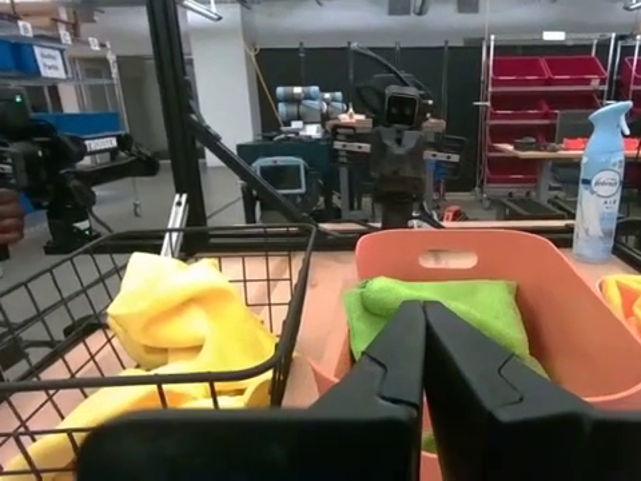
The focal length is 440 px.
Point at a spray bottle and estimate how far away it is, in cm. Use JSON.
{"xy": [602, 162], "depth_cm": 63.6}
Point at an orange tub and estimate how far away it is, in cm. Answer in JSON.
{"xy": [593, 358], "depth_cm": 28.9}
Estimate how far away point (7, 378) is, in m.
0.403
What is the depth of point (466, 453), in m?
0.070
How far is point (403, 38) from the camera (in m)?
4.247
